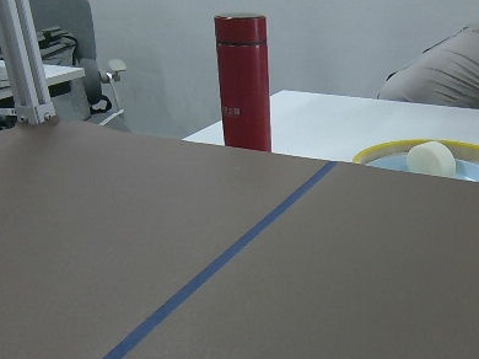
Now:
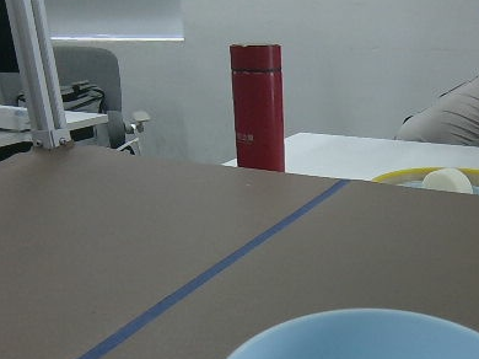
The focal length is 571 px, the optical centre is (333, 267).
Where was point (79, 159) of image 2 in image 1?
[66, 137]
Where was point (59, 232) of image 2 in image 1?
[56, 226]
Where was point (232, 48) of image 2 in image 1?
[217, 20]
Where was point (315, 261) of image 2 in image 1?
[305, 258]
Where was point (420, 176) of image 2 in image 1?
[405, 148]
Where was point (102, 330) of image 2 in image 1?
[110, 337]
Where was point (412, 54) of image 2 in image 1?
[395, 0]
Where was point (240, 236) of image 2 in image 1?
[232, 230]
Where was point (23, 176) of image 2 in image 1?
[11, 158]
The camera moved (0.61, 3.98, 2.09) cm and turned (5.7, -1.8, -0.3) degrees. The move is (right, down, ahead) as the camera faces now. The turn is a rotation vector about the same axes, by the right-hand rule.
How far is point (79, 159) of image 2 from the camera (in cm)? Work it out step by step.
Same point in image 1: (66, 137)
Lens distortion: small
Without the rotation = (66, 137) rotated by (-5.7, 1.8, 0.3) degrees = (92, 196)
Shift in y = 196 - 159 = 37 px
Pixels from centre = 196 - 267 = -71 px
Depth = (focal length · move down - pixels from centre · move ahead) / shift = (571 · 3.98 - (-71) · 2.09) / 37 = (2272.58 - (-148.39)) / 37 = 2420.97 / 37 = 65.4 cm
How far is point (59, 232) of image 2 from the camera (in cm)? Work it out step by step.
Same point in image 1: (56, 226)
Lens distortion: small
Without the rotation = (56, 226) rotated by (-5.7, 1.8, 0.3) degrees = (79, 282)
Shift in y = 282 - 232 = 50 px
Pixels from centre = 282 - 267 = 15 px
Depth = (focal length · move down - pixels from centre · move ahead) / shift = (571 · 3.98 - 15 · 2.09) / 50 = (2272.58 - 31.35) / 50 = 2241.23 / 50 = 44.8 cm
